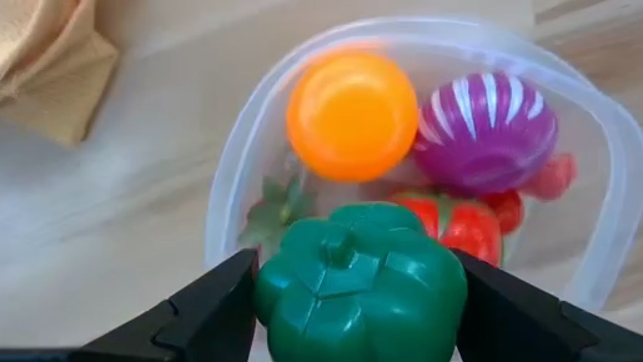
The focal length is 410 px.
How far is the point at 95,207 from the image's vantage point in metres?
0.198

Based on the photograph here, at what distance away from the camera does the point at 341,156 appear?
0.158 m

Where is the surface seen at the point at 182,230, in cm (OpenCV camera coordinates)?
(-7.1, 2.5, 20.5)

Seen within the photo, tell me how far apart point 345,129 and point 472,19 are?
0.082m

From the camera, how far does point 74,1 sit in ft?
0.508

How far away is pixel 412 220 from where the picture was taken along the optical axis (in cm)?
9.5

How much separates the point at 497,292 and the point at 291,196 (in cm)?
13.0

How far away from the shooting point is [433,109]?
0.520 ft

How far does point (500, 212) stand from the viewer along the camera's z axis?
0.594ft

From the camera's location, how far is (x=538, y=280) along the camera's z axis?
0.740 ft

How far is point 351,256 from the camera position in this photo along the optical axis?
0.274 ft

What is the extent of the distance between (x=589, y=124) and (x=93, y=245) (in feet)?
0.843

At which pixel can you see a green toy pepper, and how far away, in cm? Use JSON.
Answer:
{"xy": [363, 302], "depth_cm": 7.8}

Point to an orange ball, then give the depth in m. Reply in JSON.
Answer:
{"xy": [351, 112], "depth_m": 0.154}

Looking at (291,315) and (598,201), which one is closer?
(291,315)

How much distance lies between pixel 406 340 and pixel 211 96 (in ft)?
0.476

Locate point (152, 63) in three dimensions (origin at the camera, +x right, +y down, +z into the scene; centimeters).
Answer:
(-7.4, -5.2, 17.9)

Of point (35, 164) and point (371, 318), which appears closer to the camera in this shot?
point (371, 318)

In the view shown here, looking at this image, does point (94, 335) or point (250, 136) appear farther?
point (94, 335)
